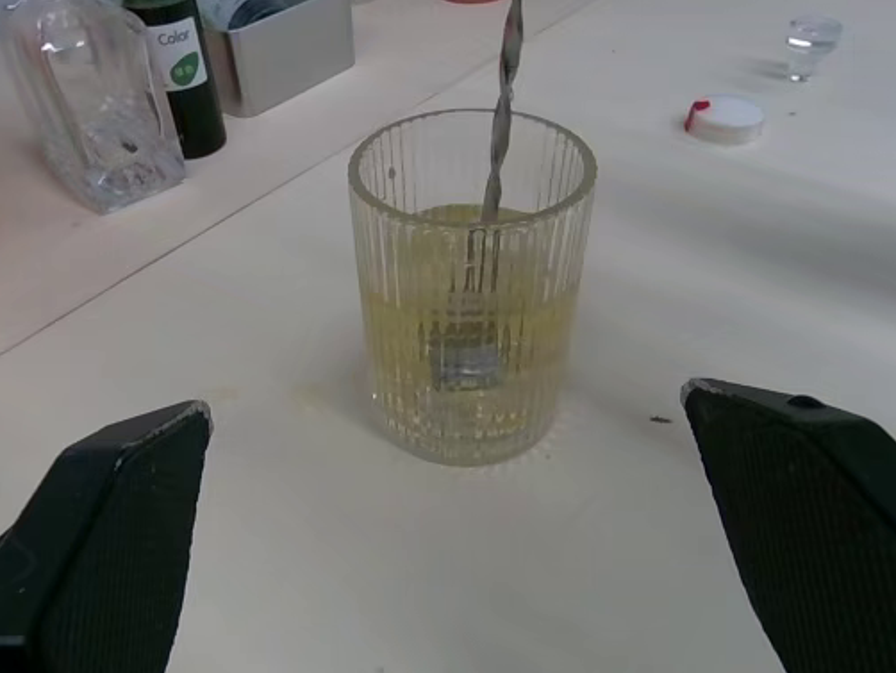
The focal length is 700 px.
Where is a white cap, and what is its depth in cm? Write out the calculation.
Position in the image: (727, 120)
Opposite edges: (687, 113), (760, 128)
Size in the image = √((760 − 687)² + (128 − 113)²) = 75 px
Physical size ≈ 3.9 cm
Depth = focal length × physical size ÷ size in the image = 700 × 3.9 ÷ 75 = 36.4 cm
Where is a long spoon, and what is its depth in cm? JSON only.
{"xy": [500, 120], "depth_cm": 22.3}
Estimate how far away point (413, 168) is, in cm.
22.3
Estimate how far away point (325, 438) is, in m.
0.25
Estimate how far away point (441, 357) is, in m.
0.21
